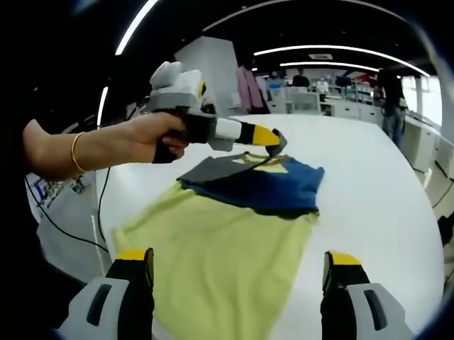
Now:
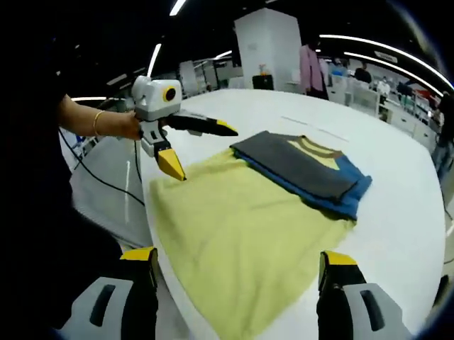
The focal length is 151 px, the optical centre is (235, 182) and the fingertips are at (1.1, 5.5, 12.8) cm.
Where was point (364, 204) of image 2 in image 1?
[322, 195]
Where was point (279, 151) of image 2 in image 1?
[225, 172]
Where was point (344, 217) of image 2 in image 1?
[304, 212]
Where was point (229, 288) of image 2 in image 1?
[206, 314]
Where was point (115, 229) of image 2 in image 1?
[85, 278]
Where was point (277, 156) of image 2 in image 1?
[223, 177]
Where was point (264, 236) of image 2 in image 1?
[226, 255]
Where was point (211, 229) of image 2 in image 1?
[174, 261]
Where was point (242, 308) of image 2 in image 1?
[227, 331]
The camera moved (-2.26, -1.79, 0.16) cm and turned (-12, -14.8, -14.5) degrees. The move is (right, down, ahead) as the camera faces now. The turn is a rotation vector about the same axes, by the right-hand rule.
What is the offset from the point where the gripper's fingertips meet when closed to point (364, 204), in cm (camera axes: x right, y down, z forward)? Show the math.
In image 1: (322, 195)
Lens distortion: too large to triangulate
Depth ≈ 20.3 cm
Right of the camera ≈ 24.1 cm
Down from the camera ≈ 4.1 cm
From the fingertips = (right, down, depth) − fingertips = (24.1, 4.1, 20.3) − (1.1, 5.5, 12.8) = (23.0, -1.4, 7.5) cm
If I closed now, would that point be between the fingertips? no
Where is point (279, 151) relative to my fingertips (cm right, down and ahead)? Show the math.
In image 1: (225, 172)
Lens distortion: small
Without the rotation = (225, 172) rotated by (12, 14.8, 14.5) degrees = (272, 142)
Disparity in y = 142 − 151 = -9 px, too small to triangulate
Depth ≈ 34.5 cm
Right of the camera ≈ 10.6 cm
Down from the camera ≈ -7.3 cm
From the fingertips = (right, down, depth) − fingertips = (10.6, -7.3, 34.5) − (1.1, 5.5, 12.8) = (9.5, -12.8, 21.7) cm
If I closed now, would that point be between the fingertips? no
